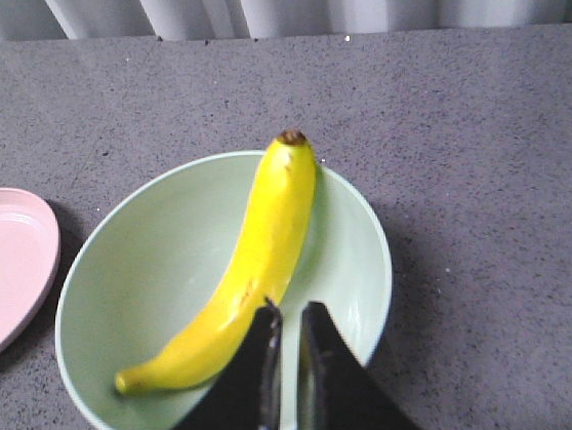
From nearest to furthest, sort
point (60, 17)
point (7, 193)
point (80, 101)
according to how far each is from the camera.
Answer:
point (7, 193)
point (80, 101)
point (60, 17)

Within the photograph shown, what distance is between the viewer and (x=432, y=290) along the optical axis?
36.1 cm

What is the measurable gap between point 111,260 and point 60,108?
337 mm

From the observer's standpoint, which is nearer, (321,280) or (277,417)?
(277,417)

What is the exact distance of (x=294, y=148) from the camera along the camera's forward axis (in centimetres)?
30.7

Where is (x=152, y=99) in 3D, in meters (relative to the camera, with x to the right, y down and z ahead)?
(-0.152, -0.132, 0.568)

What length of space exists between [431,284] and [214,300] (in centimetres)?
15.4

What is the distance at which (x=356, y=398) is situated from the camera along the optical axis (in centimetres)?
7.8

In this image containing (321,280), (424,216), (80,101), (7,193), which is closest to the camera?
(321,280)

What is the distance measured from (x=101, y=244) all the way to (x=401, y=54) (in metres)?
0.366

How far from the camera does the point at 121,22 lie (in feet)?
2.149

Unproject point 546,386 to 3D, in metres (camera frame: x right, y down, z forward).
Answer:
(0.157, 0.103, 0.308)

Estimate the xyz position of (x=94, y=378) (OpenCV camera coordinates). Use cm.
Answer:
(-10.6, 9.1, 28.3)

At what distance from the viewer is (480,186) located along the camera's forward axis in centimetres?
40.7

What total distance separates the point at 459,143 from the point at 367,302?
214mm

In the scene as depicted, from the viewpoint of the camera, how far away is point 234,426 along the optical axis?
0.070 m

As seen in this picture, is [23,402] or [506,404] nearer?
[506,404]

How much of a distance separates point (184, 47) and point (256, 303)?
410 mm

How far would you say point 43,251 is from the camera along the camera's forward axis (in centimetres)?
44.2

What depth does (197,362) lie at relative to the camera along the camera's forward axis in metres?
0.315

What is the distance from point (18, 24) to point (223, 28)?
0.311m

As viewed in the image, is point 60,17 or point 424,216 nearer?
point 424,216

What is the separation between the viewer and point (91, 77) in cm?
62.0
